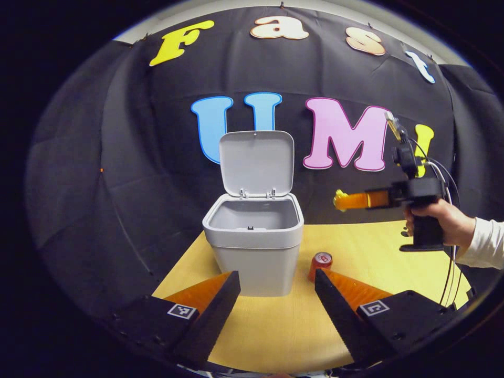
Is the breadth of the lid @ 255,151 smaller than 0.47 m? Answer yes or no.
Yes

For this image, determine the depth of the can.
0.430 m

What's the range from the camera to the lid @ 255,151?
0.412 m

